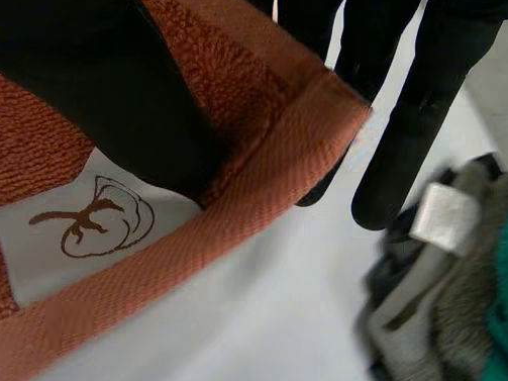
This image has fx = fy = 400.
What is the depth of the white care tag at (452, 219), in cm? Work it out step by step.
Actual size ≈ 3.5 cm
Edges: (419, 207), (474, 228)
Size in the image = √((474 - 419)² + (228 - 207)²) = 59 px
Distance = focal length · actual size / size in the image = 400 · 3.5 / 59 = 23.7 cm
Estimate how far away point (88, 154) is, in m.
0.162
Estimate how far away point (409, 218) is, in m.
0.284
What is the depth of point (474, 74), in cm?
54.7
